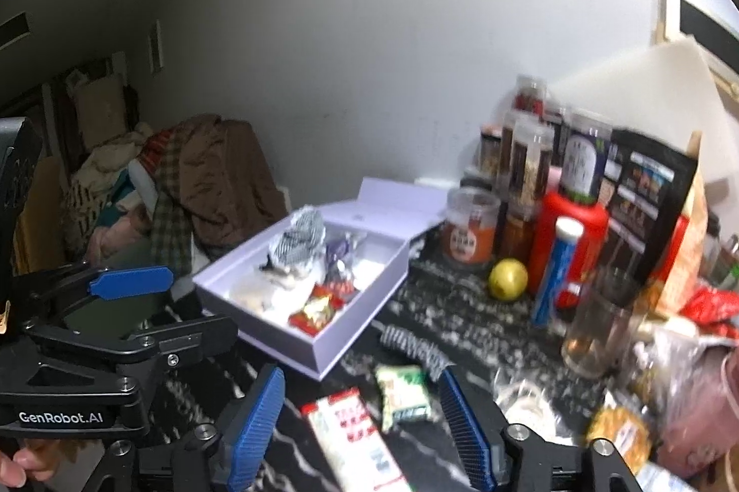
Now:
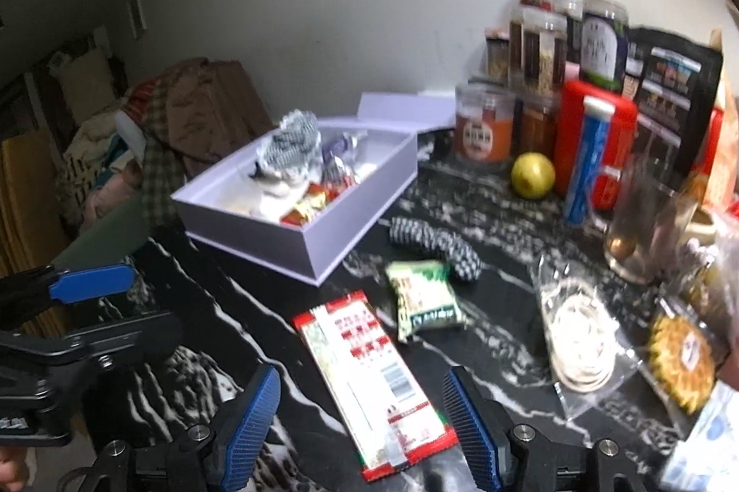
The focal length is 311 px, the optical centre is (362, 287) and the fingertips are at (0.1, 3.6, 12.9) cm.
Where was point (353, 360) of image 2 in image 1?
[347, 443]
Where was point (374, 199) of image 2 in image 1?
[370, 304]
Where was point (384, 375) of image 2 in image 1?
[371, 456]
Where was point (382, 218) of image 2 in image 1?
[375, 320]
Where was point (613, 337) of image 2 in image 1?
[554, 429]
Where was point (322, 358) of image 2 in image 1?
[324, 441]
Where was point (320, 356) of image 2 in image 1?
[322, 439]
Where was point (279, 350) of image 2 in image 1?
[290, 430]
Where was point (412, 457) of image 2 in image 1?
out of view
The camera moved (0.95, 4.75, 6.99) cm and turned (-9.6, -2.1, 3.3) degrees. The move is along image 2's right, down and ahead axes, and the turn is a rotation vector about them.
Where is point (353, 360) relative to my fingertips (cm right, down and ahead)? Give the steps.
Match in image 1: (347, 443)
Lens distortion: too large to triangulate
Depth by eye ≈ 20.3 cm
Right of the camera = (x - centre x) · depth / focal length = (353 - 362) · 20.3 / 311 = -0.6 cm
Down from the camera = (y - centre y) · depth / focal length = (360 - 287) · 20.3 / 311 = 4.8 cm
Offset = (right, down, depth) - fingertips = (-0.6, 4.8, 20.3) - (0.1, 3.6, 12.9) = (-0.7, 1.2, 7.4) cm
Would closing now pinch that exact spot? no
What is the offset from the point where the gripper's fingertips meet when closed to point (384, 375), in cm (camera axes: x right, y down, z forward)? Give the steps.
Match in image 1: (371, 456)
Lens distortion: too large to triangulate
Depth by eye ≈ 19.3 cm
Right of the camera = (x - centre x) · depth / focal length = (384 - 362) · 19.3 / 311 = 1.4 cm
Down from the camera = (y - centre y) · depth / focal length = (375 - 287) · 19.3 / 311 = 5.5 cm
Offset = (right, down, depth) - fingertips = (1.4, 5.5, 19.3) - (0.1, 3.6, 12.9) = (1.3, 1.9, 6.4) cm
Would closing now pinch that exact spot? no
